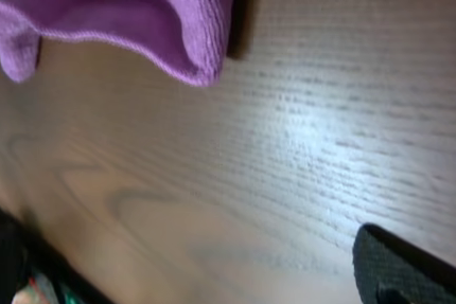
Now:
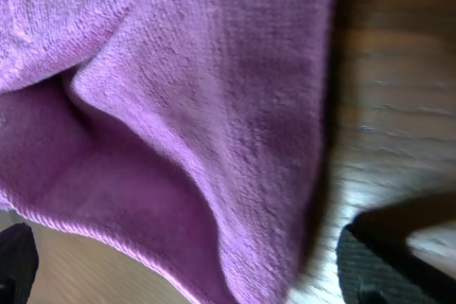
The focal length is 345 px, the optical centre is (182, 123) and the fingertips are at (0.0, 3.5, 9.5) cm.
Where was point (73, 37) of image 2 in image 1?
out of view
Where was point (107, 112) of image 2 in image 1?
out of view
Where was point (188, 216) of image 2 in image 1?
[160, 22]
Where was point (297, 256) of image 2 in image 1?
[229, 15]
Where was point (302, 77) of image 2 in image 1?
out of view
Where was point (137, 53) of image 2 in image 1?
out of view
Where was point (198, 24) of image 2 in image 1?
out of view
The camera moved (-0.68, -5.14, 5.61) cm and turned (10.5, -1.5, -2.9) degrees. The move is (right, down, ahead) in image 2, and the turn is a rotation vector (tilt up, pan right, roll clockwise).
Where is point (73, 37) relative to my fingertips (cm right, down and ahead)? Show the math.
In image 1: out of view, so can't triangulate
Estimated depth ≈ 12.5 cm
Right of the camera = (x - centre x) * depth / focal length = (73 - 182) * 12.5 / 345 = -3.9 cm
Down from the camera = (y - centre y) * depth / focal length = (37 - 123) * 12.5 / 345 = -3.1 cm
Offset = (right, down, depth) - fingertips = (-3.9, -3.1, 12.5) - (0.0, 3.5, 9.5) = (-3.9, -6.6, 3.0) cm
Between the fingers? no
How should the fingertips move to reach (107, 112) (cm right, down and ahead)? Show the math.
In image 1: out of view, so can't triangulate
Estimated depth ≈ 14.3 cm
Right of the camera = (x - centre x) * depth / focal length = (107 - 182) * 14.3 / 345 = -3.1 cm
Down from the camera = (y - centre y) * depth / focal length = (112 - 123) * 14.3 / 345 = -0.5 cm
Offset = (right, down, depth) - fingertips = (-3.1, -0.5, 14.3) - (0.0, 3.5, 9.5) = (-3.1, -4.0, 4.8) cm
Between the fingers? no
